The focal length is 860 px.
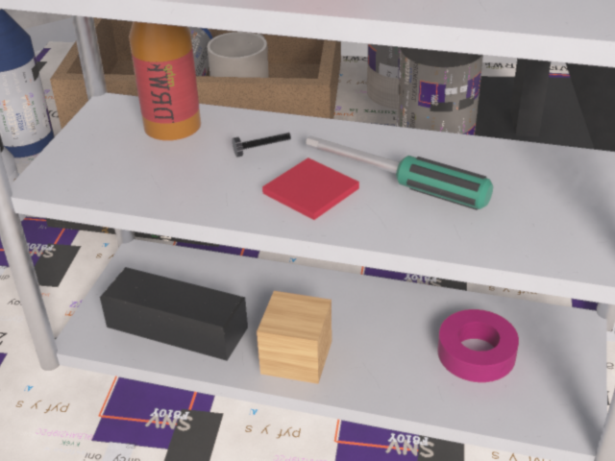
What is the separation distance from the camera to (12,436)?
2.104 ft

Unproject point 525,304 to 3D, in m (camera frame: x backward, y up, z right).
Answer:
(-0.720, -0.062, 0.181)

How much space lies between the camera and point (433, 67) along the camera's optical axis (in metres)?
0.77

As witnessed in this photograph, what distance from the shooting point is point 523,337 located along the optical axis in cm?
69.0

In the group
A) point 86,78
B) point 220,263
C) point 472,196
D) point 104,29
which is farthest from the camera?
point 104,29

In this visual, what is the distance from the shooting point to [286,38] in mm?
1074

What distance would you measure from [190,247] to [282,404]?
0.22 metres

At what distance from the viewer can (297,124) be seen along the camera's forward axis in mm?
662

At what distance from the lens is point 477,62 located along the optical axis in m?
0.78

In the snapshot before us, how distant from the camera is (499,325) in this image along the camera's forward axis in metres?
0.68

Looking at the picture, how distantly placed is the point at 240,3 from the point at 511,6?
14.4cm

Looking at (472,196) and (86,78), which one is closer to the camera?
(472,196)

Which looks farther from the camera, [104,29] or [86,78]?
[104,29]

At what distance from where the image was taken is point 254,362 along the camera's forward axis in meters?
0.68

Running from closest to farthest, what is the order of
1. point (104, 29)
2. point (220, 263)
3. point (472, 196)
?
point (472, 196), point (220, 263), point (104, 29)

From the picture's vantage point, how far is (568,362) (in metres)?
0.67

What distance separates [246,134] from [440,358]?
228 millimetres

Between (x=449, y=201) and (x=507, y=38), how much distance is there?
0.16 m

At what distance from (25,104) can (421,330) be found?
0.49m

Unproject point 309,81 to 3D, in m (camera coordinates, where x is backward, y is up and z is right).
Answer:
(-0.907, 0.157, 0.003)

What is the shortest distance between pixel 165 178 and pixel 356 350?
0.675ft

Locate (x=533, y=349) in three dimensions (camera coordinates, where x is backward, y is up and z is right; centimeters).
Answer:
(-68.0, -9.3, 17.8)

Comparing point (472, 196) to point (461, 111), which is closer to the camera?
point (472, 196)
